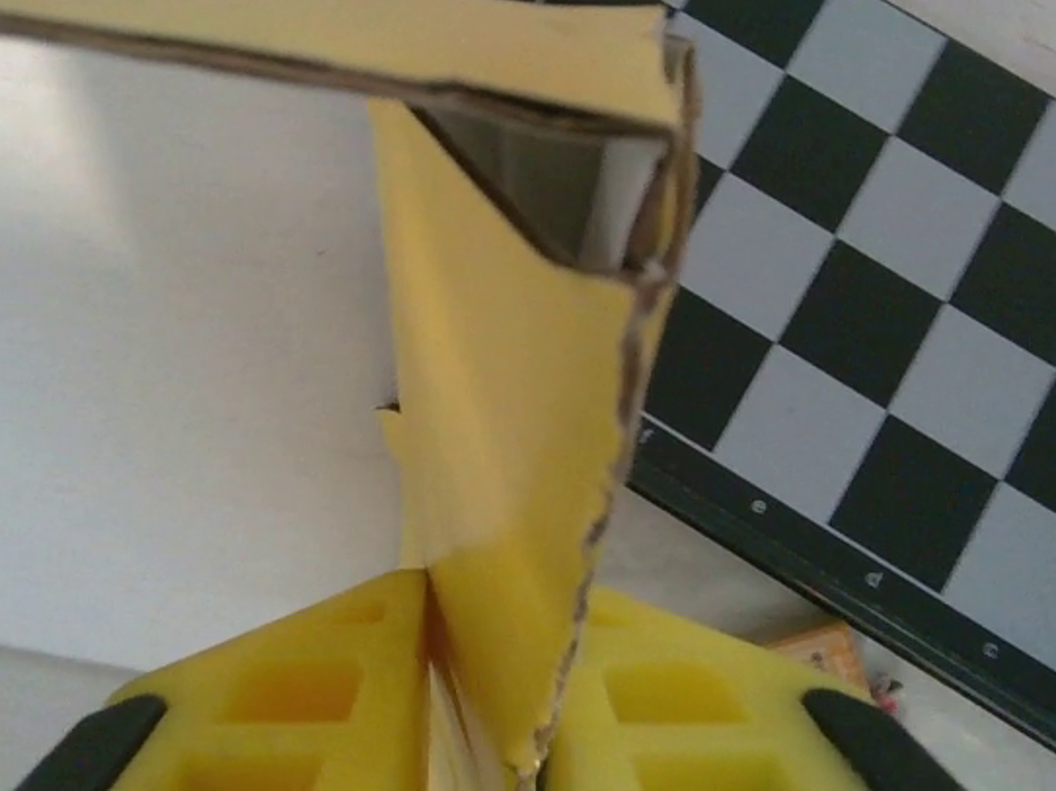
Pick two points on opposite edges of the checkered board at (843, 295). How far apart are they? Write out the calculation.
True size ~ 17.9 cm
Opposite edges: (701, 527), (988, 61)
Size in the image = sqrt((988 - 701)**2 + (527 - 61)**2) = 547 px
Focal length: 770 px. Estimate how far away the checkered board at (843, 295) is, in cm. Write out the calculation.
Distance from the camera = focal length * true size / size in the image = 770 * 17.9 / 547 = 25.2 cm
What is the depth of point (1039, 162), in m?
0.244
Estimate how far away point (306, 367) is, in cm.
27.0
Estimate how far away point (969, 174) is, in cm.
24.3
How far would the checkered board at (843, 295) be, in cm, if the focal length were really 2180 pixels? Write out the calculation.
Distance from the camera = focal length * true size / size in the image = 2180 * 17.9 / 547 = 71.3 cm
